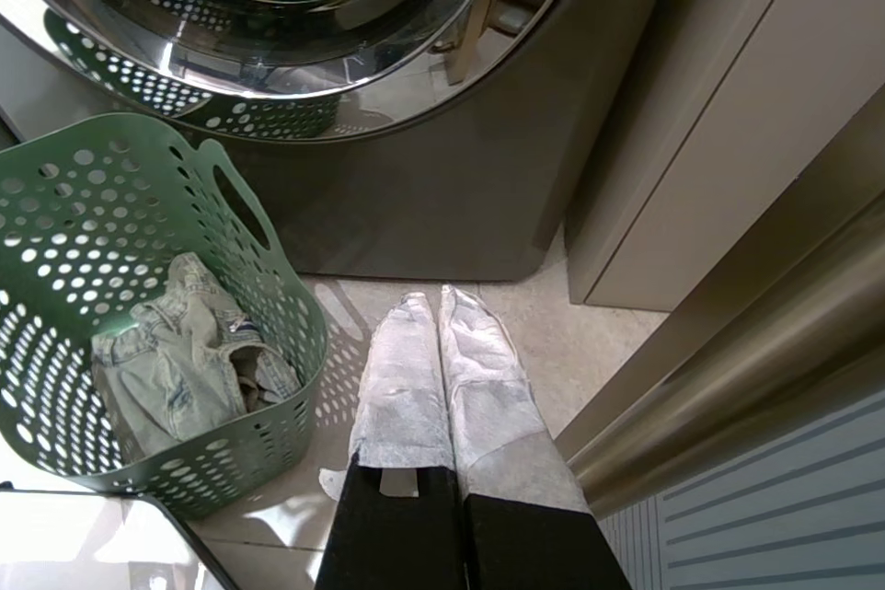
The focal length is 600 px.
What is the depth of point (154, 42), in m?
0.517
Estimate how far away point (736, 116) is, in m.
0.538
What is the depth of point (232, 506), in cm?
74.7
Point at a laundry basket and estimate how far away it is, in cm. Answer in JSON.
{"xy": [25, 212], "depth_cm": 65.9}
